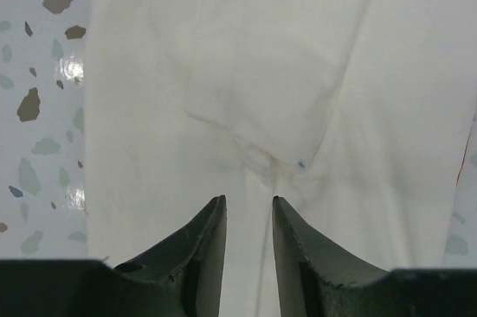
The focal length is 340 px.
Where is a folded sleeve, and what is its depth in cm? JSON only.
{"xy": [261, 81], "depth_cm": 21.5}
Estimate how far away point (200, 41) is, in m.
0.212
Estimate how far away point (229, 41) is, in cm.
21.1
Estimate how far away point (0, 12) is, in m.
0.215
